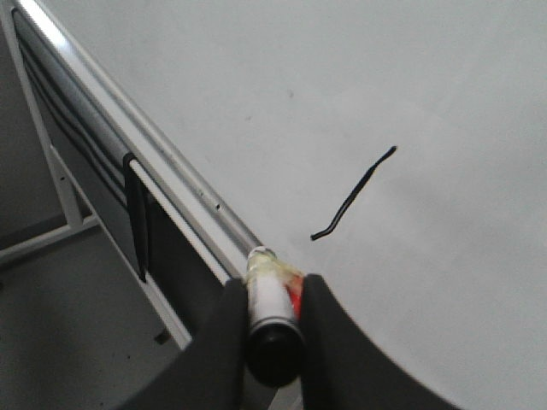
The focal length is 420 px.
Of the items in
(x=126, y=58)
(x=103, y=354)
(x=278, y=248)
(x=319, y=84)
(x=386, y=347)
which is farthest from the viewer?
(x=103, y=354)

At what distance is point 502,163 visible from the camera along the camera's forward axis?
0.461ft

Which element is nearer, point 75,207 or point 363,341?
point 363,341

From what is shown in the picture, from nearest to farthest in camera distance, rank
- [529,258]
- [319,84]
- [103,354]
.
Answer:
1. [529,258]
2. [319,84]
3. [103,354]

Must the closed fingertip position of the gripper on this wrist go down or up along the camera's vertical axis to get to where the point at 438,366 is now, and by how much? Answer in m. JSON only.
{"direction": "down", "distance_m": 0.050}

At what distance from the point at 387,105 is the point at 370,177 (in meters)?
0.036

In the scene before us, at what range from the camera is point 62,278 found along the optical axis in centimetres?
114.5

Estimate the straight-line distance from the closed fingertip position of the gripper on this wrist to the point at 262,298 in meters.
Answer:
0.009

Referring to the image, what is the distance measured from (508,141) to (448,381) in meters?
0.126

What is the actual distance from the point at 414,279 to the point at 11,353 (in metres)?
1.113

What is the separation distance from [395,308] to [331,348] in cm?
14.6

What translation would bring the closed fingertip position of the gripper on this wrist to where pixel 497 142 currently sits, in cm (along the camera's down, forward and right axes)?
(-5.0, 2.2, 7.2)

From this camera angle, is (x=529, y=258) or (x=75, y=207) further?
(x=75, y=207)

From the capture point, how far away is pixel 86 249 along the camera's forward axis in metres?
1.211

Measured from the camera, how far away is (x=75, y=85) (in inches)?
21.66

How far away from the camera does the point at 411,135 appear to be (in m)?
0.164

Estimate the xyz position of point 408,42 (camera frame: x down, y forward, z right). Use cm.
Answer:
(-5.5, 15.0, 4.7)

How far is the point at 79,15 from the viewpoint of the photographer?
417mm

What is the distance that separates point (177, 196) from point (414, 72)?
280 millimetres

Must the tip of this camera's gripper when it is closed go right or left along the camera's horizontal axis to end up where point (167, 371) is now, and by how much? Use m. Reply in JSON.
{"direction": "left", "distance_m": 0.019}

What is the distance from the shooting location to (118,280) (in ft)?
3.821

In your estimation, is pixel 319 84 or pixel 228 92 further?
pixel 228 92

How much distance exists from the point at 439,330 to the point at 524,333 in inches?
1.58

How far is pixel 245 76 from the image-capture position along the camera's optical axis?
234 millimetres

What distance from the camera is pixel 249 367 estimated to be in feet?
0.292

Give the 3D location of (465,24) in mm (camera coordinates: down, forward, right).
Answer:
(-54, 133, 59)

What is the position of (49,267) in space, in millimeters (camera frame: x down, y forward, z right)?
(197, 1160, -624)
